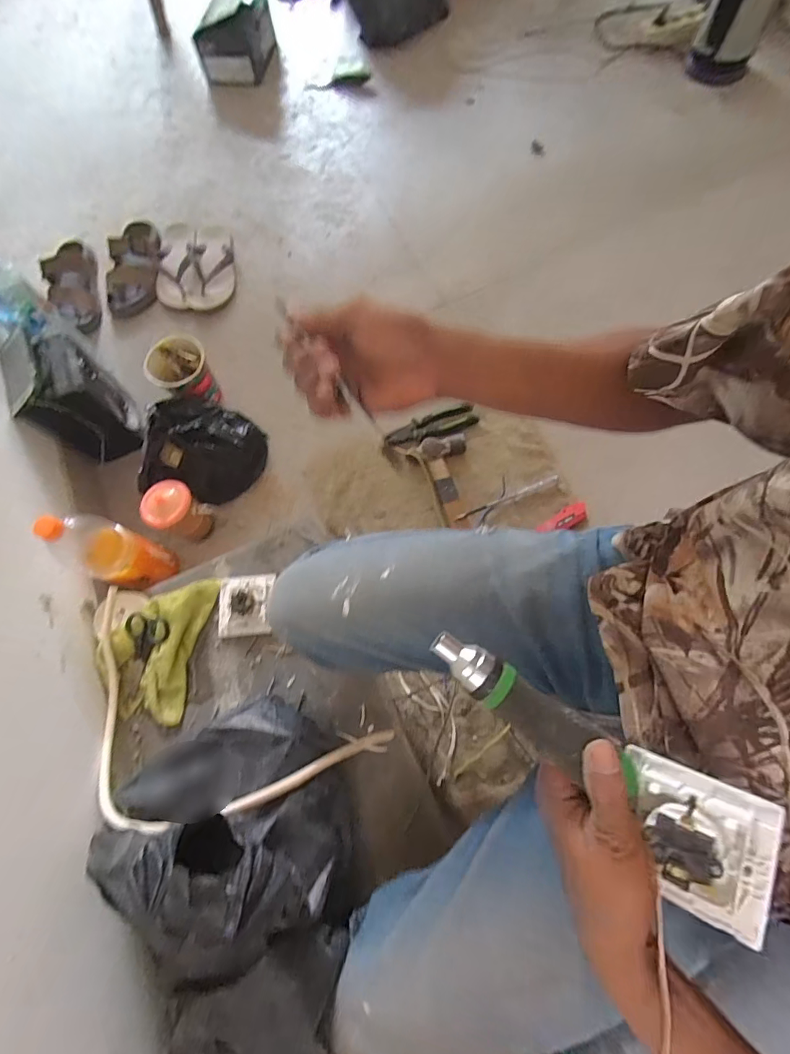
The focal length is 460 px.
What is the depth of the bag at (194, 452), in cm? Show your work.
Endpoints: (143, 451), (268, 451)
Physical size ≈ 22.7 cm
Apparent size = 268 - 143 = 125 px
Depth = focal length × physical size / apparent size = 460 × 22.7 / 125 = 83.5 cm
